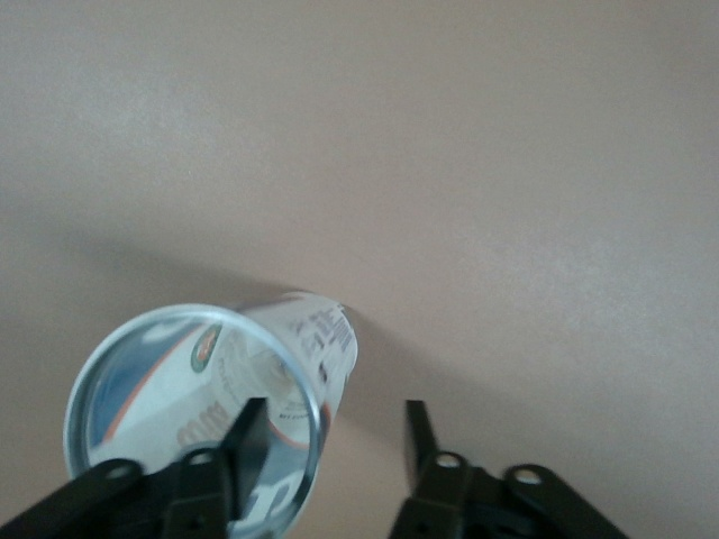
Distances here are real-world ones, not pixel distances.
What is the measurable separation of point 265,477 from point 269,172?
0.746 feet

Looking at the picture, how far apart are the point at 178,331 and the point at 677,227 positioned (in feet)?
1.152

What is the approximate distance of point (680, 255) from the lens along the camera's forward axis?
12.83 inches

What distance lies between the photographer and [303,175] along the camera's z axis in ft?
1.066

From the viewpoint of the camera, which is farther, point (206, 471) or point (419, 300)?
point (419, 300)

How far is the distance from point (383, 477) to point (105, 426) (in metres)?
0.242

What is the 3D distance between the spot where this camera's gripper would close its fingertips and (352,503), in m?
0.204

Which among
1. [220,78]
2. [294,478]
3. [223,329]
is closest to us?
[294,478]

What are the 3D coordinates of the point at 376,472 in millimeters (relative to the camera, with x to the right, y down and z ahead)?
(11, 152, 332)

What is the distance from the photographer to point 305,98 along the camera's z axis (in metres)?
0.323

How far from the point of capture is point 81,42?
32.2cm

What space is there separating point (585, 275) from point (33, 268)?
419 mm

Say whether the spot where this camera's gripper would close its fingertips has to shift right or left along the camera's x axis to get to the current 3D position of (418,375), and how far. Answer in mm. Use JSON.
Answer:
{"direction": "right", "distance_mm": 52}

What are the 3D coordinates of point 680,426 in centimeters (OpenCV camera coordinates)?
(24.3, 11.6, 33.0)

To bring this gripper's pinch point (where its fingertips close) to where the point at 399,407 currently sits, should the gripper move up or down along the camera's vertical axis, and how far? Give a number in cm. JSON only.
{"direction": "down", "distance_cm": 3.9}

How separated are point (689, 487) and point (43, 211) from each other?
536mm

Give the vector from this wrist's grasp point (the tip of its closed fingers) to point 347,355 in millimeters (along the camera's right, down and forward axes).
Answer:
(0, -9, 123)

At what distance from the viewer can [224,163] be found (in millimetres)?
325

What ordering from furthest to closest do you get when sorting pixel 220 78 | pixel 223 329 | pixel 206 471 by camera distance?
pixel 220 78 > pixel 223 329 > pixel 206 471

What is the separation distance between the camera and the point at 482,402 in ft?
1.083

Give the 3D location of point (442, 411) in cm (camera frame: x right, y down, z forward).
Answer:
(6.0, 10.4, 33.1)

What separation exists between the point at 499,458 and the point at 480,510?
25.4 cm

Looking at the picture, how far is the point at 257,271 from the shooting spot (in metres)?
0.328

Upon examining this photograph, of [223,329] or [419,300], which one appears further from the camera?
[419,300]

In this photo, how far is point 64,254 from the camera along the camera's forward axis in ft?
1.075

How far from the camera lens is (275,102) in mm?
323
